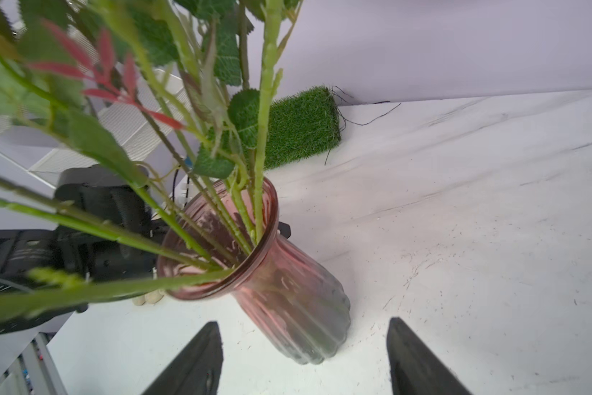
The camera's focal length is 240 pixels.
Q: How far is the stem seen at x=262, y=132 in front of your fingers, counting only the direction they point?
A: 7.6 centimetres or so.
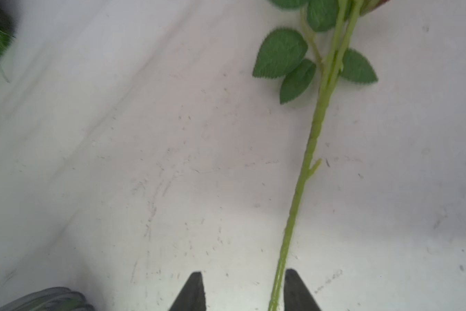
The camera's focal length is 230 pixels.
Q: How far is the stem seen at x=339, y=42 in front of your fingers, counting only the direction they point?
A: 10.8 centimetres or so.
